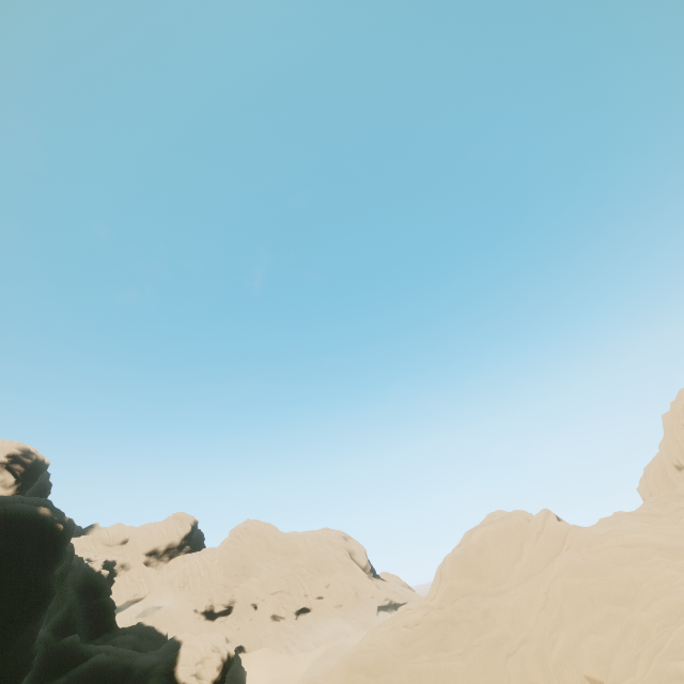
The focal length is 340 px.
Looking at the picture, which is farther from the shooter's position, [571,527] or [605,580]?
[571,527]

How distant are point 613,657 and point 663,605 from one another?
7.53 ft

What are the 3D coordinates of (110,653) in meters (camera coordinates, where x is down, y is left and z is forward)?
(29.78, 22.12, 32.69)

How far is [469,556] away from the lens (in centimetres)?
2150

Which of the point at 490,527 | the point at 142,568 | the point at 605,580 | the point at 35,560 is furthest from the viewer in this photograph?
the point at 142,568

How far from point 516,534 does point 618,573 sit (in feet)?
25.0

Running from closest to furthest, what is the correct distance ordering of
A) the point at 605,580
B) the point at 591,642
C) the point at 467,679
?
the point at 591,642
the point at 605,580
the point at 467,679

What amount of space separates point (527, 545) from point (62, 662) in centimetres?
4201

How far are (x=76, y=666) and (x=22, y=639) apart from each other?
32.6ft

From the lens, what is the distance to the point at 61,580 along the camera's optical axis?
111 ft

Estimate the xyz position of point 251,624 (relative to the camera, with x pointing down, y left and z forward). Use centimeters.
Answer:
(5145, 1644, 6225)

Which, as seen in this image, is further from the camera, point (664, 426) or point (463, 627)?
point (664, 426)

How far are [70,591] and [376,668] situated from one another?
39.6m

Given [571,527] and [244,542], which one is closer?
[571,527]

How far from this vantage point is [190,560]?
79250 millimetres

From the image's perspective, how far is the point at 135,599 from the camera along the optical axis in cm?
6819

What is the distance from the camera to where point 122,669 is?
30.7m

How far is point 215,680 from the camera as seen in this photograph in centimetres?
3039

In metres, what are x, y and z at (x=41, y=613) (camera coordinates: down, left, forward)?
(20.67, 22.86, 25.98)

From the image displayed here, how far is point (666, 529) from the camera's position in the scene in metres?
16.7

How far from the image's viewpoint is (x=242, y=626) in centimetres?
6244

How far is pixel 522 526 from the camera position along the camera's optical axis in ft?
66.0

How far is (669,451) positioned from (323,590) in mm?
61750
